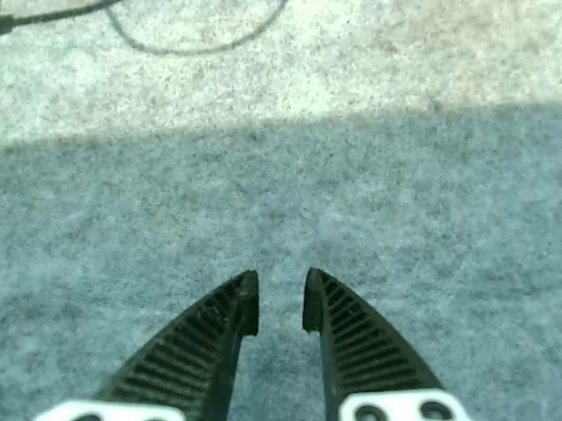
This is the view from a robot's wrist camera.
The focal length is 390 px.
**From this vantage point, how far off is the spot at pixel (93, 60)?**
~18 cm

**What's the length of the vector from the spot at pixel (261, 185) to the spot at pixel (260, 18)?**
~8 cm

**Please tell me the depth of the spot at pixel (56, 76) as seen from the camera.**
~18 cm

